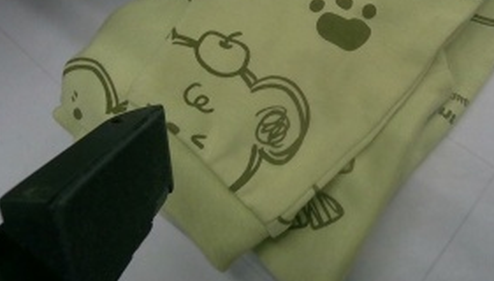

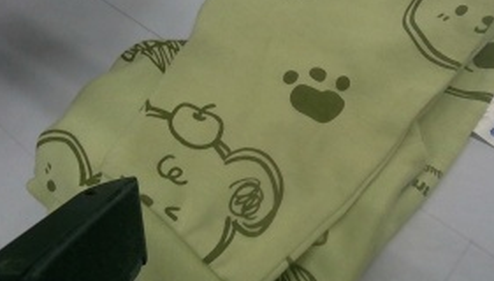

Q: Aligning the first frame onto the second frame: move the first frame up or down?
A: Down.
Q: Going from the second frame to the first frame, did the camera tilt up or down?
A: Down.
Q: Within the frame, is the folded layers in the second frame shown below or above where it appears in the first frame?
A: Below.
